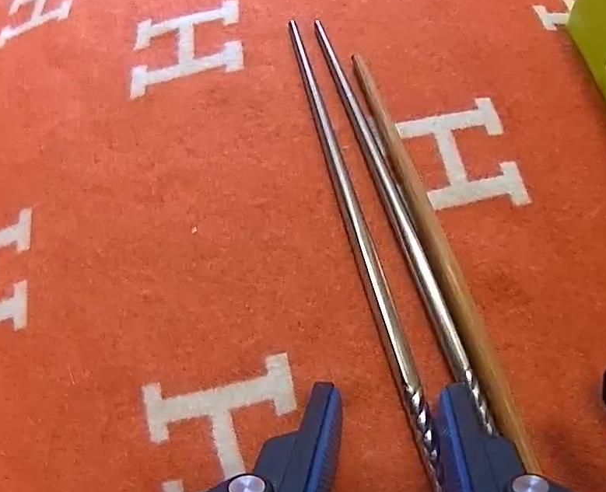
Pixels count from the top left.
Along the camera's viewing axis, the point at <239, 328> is 13.8 cm out.
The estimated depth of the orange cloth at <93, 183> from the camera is 16.1 cm.
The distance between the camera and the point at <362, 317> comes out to 13.6 cm.
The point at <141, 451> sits 12.7 cm from the camera.
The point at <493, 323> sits 13.2 cm from the camera.
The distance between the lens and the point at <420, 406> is 12.3 cm.
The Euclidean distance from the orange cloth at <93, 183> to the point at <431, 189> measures 11.8 cm.
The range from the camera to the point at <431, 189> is 14.9 cm.
